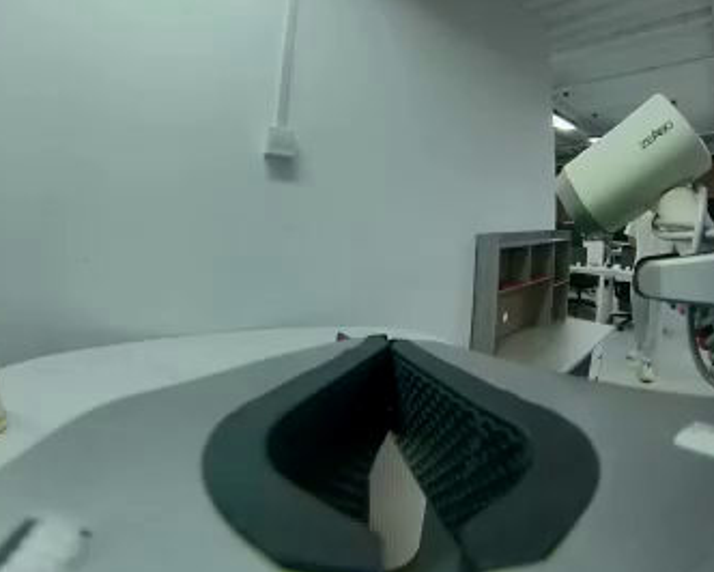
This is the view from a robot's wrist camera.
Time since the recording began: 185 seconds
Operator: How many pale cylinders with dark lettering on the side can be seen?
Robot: There is one pale cylinder with dark lettering.
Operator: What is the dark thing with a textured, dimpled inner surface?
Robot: It is the robot's gripper, with two dark fingers.
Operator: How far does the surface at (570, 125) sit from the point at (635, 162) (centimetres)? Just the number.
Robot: 417.0
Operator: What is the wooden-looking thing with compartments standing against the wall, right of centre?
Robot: A desk with shelves
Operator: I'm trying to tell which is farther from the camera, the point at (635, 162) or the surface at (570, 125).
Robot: surface at (570, 125)
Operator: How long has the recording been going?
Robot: The recording has been going for 185 seconds.
